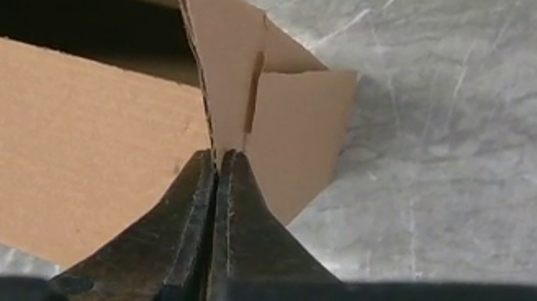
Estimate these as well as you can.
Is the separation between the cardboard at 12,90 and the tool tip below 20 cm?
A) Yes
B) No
A
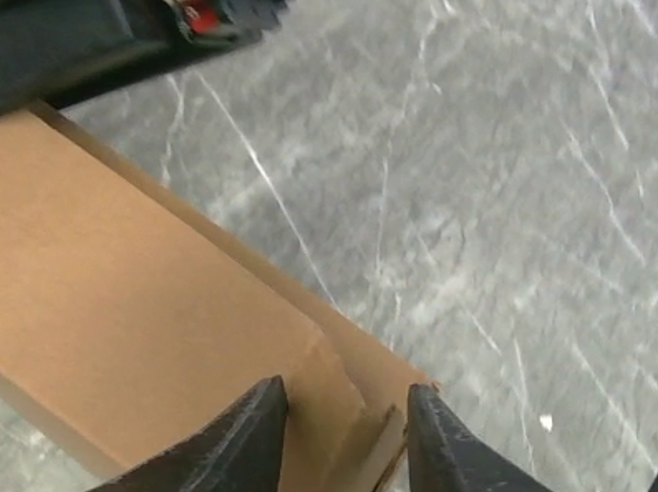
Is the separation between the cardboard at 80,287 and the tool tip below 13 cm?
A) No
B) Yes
B
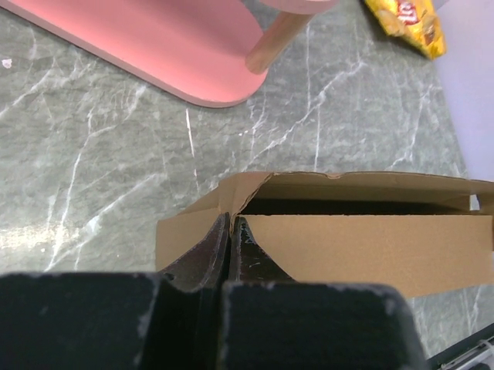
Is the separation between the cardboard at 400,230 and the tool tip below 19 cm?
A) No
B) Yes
B
